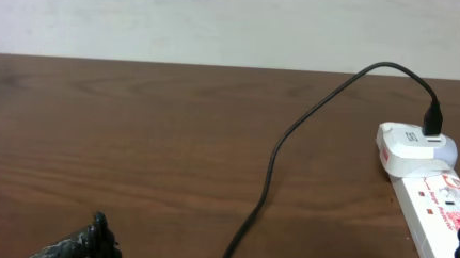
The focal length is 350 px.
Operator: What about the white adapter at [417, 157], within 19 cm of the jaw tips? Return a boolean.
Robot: false
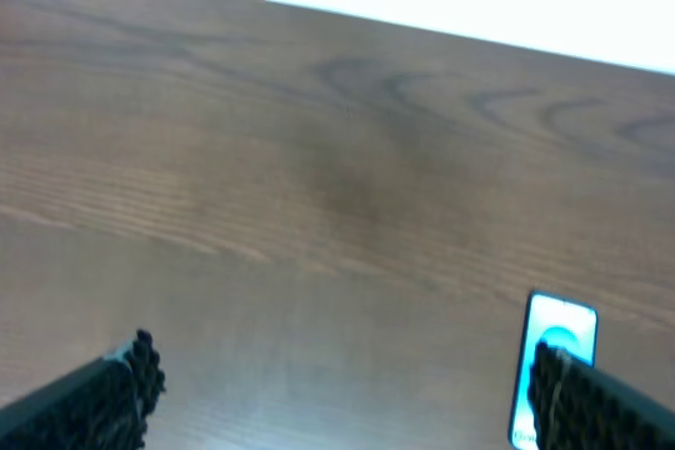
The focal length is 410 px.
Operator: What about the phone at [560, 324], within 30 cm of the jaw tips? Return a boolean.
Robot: false
